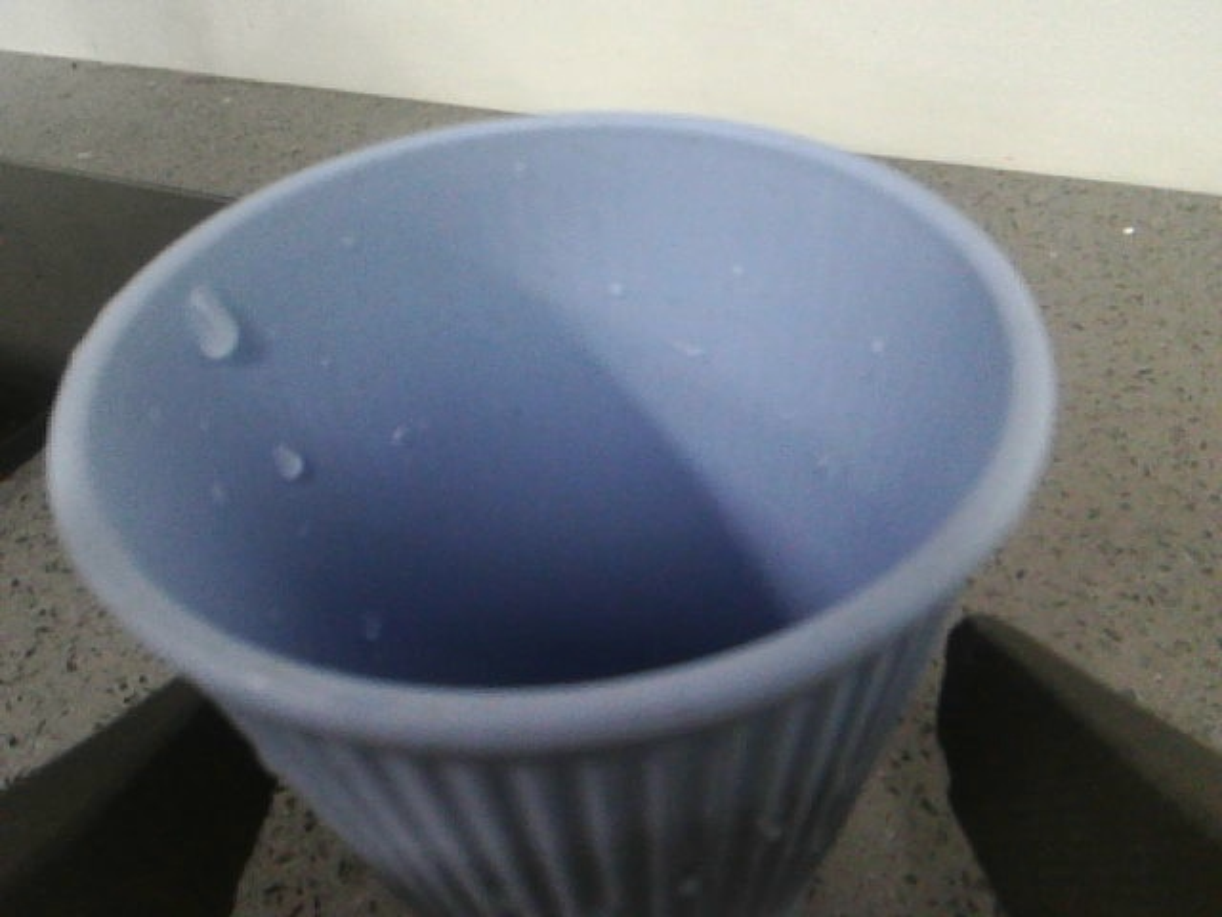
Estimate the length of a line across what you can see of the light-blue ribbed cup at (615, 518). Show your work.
Real size ≈ 7.8 cm
Endpoints: (159, 257), (910, 687)
Apparent size = √((910 − 159)² + (687 − 257)²) = 865 px
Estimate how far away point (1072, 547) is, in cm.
19.7
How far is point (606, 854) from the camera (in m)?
0.067
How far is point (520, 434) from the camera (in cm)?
12.4
